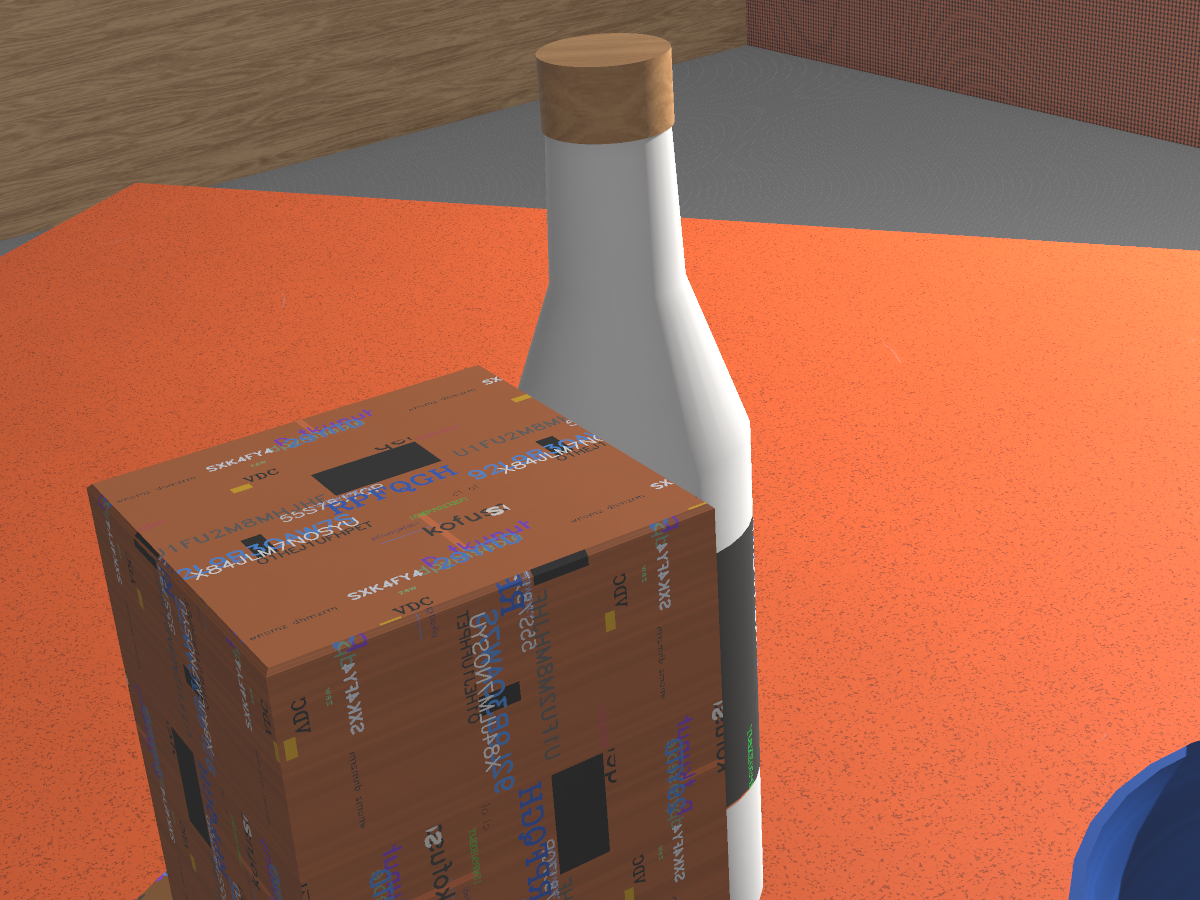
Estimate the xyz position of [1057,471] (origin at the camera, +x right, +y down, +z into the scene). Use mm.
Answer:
(177, 8, 706)

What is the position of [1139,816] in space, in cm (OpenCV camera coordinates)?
(13.2, 9.0, 44.6)

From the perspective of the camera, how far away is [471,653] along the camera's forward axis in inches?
10.06

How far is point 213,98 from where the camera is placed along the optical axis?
363.4cm

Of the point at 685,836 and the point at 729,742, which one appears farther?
the point at 729,742

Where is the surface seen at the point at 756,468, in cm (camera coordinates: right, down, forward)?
(6.2, 0.7, 72.4)

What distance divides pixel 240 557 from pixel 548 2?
12.875 ft

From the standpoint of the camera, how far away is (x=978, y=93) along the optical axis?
154.12 inches

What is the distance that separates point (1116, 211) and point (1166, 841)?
2.922 m

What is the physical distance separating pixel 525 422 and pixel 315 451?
0.035m

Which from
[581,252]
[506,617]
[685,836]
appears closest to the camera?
[506,617]

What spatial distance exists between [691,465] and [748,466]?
2.4 cm

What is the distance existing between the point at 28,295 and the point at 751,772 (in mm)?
613

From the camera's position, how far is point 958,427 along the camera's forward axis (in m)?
0.746

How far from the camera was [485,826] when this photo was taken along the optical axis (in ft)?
0.880

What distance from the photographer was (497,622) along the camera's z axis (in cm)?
25.6

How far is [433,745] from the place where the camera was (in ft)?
0.845

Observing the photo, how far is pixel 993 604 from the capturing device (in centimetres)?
62.2

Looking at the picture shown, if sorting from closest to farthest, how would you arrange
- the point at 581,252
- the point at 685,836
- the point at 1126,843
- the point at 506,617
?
the point at 506,617
the point at 685,836
the point at 581,252
the point at 1126,843

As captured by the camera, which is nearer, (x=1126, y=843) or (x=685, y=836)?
(x=685, y=836)

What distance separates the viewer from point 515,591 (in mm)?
256

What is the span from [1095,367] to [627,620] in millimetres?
565
